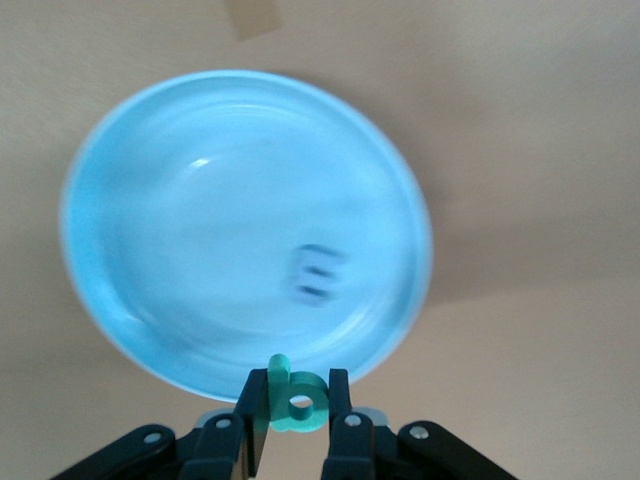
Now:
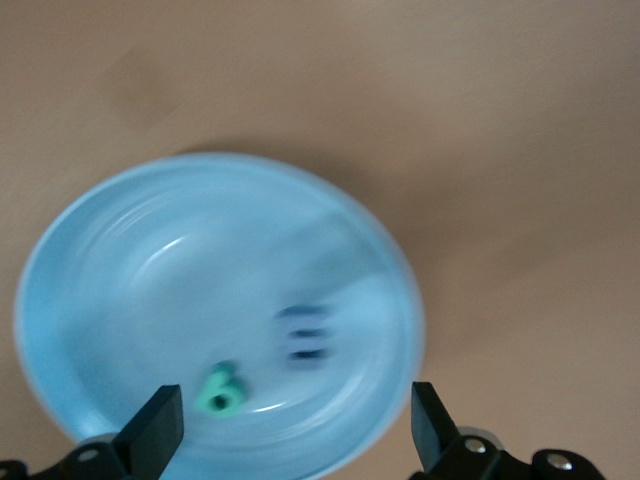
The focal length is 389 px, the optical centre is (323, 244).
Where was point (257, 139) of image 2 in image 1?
[335, 81]
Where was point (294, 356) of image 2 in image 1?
[301, 289]
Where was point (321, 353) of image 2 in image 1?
[325, 294]
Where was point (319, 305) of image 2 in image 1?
[340, 250]
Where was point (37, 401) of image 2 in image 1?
[50, 264]
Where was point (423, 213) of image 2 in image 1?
[456, 195]
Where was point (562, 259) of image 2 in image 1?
[558, 273]
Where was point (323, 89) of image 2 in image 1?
[409, 54]
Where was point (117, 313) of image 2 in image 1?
[154, 203]
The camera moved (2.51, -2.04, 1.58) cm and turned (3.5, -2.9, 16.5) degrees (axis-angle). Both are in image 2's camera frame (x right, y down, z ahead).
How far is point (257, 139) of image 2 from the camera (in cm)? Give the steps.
In image 1: (335, 81)
Lens distortion: small
Corrected for the turn = (335, 81) rotated by (-3.5, 2.9, -16.5) degrees = (312, 108)
Disparity in x = 312 - 257 = 55 px
Pixels from centre = 312 - 323 = -11 px
Depth = (focal length × move right - pixels from centre × move ahead) / disparity = (389 × 2.51 - (-11) × 1.58) / 55 = (976.39 - (-17.38)) / 55 = 993.77 / 55 = 18.1 cm
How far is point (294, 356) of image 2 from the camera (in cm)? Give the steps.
In image 1: (301, 289)
Lens distortion: small
Corrected for the turn = (301, 289) rotated by (-3.5, 2.9, -16.5) degrees = (338, 315)
Disparity in x = 338 - 294 = 44 px
Pixels from centre = 338 - 323 = 15 px
Depth = (focal length × move right - pixels from centre × move ahead) / disparity = (389 × 2.51 - 15 × 1.58) / 44 = (976.39 - 23.7) / 44 = 952.69 / 44 = 21.7 cm
